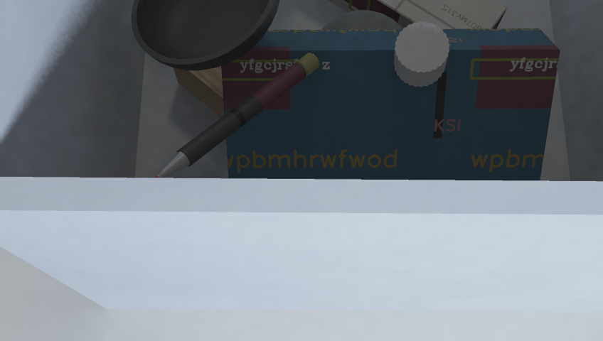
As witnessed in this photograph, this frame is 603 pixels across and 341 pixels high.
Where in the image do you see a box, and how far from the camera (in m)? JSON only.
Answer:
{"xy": [392, 115], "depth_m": 0.396}

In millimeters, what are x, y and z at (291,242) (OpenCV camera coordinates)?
(-4, 27, 276)

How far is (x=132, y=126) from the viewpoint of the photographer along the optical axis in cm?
46.0

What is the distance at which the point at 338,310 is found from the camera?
44.4 cm

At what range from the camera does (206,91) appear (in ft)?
1.49

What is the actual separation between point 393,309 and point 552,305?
91 mm

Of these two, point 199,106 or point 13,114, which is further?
point 199,106

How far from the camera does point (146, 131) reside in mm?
478

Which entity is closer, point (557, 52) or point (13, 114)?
point (13, 114)

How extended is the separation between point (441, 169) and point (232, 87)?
4.89 inches

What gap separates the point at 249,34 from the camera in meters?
0.35

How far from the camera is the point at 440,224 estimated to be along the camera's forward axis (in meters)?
0.25

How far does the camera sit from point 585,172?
44.4 centimetres

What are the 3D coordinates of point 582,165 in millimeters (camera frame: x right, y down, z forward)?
(172, -3, 448)

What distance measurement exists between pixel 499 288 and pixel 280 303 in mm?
124

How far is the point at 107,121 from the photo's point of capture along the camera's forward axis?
400 mm

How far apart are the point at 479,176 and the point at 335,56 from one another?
10.8 centimetres
